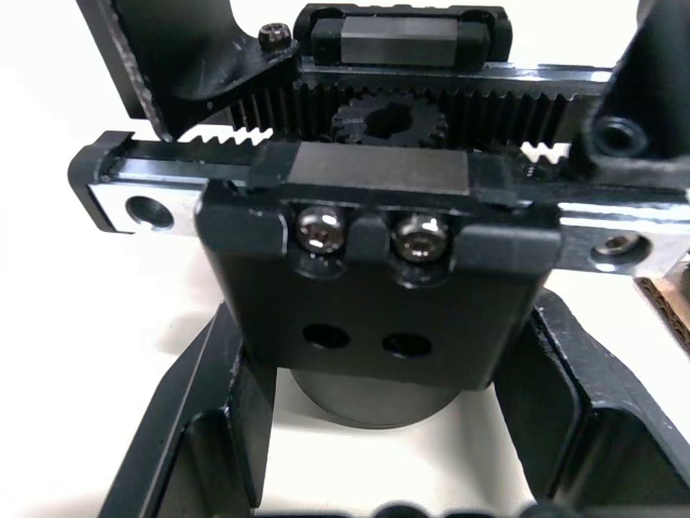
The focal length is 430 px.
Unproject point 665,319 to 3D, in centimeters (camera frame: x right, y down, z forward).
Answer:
(8.3, 1.7, 10.6)

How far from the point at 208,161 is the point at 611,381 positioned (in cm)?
6.5

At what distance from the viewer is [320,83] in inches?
2.78

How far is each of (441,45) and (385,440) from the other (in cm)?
7.8

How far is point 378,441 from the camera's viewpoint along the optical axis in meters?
0.092

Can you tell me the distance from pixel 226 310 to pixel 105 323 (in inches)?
2.35

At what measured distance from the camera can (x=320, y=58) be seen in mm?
72

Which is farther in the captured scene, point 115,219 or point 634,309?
point 634,309

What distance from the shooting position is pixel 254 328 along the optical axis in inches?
2.32

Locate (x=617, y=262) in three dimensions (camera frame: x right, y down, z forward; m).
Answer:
(0.037, 0.001, 0.056)

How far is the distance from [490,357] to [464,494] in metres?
0.045

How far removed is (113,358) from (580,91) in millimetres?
117

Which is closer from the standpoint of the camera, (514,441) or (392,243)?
(392,243)

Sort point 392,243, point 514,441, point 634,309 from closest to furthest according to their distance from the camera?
1. point 392,243
2. point 514,441
3. point 634,309

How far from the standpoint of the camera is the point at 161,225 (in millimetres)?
63

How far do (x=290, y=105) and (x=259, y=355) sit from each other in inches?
1.66

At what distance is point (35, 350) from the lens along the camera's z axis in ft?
0.362

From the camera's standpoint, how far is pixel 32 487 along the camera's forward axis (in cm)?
8.8

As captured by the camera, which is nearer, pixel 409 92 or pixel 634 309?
pixel 409 92

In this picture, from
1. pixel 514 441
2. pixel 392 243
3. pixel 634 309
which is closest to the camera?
pixel 392 243

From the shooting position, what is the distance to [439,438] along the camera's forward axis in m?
0.091

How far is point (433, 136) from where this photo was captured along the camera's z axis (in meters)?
0.062

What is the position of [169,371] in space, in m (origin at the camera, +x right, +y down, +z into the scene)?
(-0.027, 0.018, 0.065)
